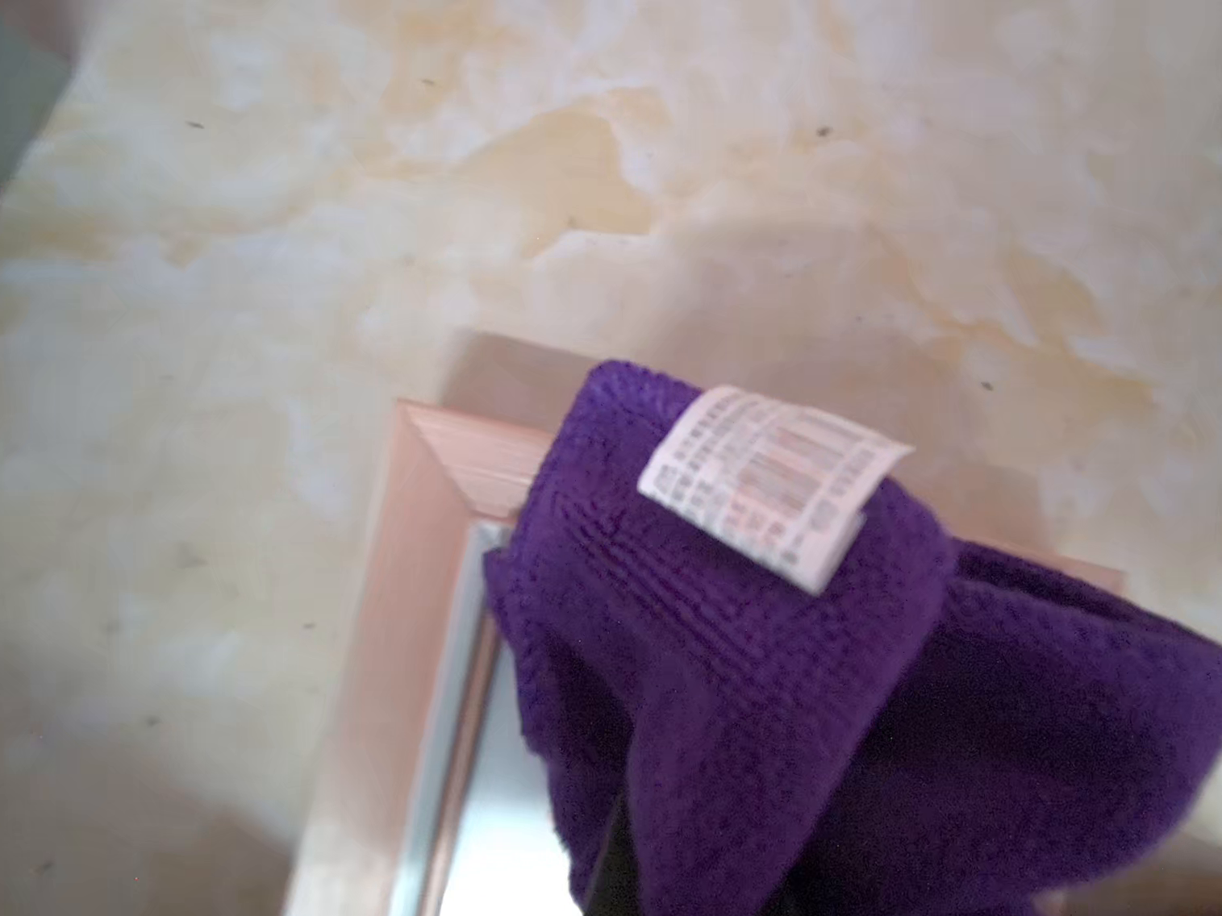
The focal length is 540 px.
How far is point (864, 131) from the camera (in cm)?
12.6
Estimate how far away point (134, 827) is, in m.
0.114
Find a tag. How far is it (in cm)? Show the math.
Pixel: (764, 468)
Edge pixels: (681, 415), (862, 522)
Size in pixels = √((862 − 681)² + (522 − 415)²) = 210 px
True size ≈ 2.7 cm
Depth = focal length × true size / size in pixels = 540 × 2.7 / 210 = 6.9 cm
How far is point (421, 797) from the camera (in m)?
0.114
